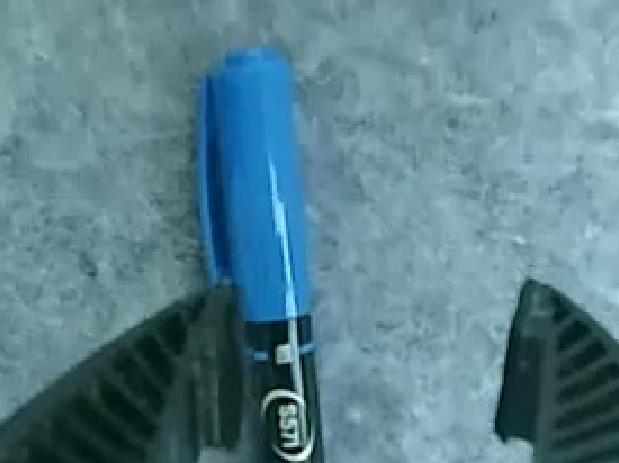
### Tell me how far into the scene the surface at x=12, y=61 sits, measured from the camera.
The photo places the surface at x=12, y=61 at a depth of 0.159 meters.

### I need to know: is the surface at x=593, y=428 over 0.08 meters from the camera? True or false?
True.

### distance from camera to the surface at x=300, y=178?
The surface at x=300, y=178 lies at roughly 0.152 meters from the camera.

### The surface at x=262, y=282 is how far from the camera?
The estimated depth of the surface at x=262, y=282 from the camera is 0.150 meters.

